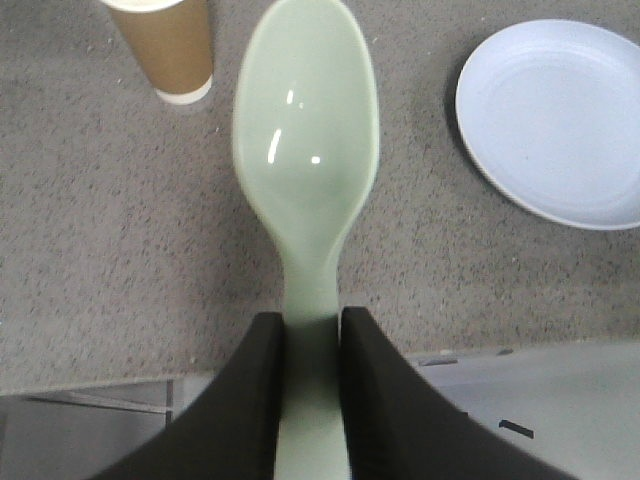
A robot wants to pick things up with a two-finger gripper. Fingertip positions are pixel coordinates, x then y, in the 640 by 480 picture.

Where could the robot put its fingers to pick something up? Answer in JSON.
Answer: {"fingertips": [[453, 326], [471, 403]]}

